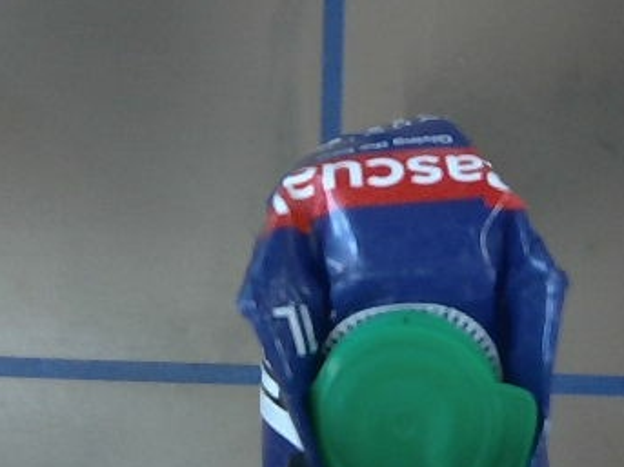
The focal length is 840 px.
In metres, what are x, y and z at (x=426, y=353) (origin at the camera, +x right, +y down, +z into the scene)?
(0.017, 0.018, 0.128)

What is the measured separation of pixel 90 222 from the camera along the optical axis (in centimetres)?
41.1

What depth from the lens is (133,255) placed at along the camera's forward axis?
1.351 ft

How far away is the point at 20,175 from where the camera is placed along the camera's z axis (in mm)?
411

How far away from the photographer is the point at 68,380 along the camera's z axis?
1.381 feet

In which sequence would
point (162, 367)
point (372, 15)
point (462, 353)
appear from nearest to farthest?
1. point (462, 353)
2. point (372, 15)
3. point (162, 367)

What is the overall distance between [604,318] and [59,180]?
0.887 ft

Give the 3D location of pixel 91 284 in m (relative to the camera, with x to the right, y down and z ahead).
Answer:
(-0.106, 0.024, 0.415)

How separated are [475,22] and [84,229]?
21.1 centimetres

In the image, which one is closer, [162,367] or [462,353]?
[462,353]

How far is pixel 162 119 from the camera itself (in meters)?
0.403

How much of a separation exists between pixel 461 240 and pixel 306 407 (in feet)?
0.123

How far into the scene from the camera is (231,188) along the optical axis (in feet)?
1.328

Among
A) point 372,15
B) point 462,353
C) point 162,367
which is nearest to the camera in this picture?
point 462,353

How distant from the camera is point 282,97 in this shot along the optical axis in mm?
398

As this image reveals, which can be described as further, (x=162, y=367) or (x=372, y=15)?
(x=162, y=367)

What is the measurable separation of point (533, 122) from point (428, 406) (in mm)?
288

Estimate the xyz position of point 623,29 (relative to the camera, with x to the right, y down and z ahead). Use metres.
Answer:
(0.146, -0.096, 0.384)

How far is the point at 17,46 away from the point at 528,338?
33.8 cm

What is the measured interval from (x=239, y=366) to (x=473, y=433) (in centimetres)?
29.5

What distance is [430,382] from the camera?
128mm

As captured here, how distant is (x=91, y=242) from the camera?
0.412 meters
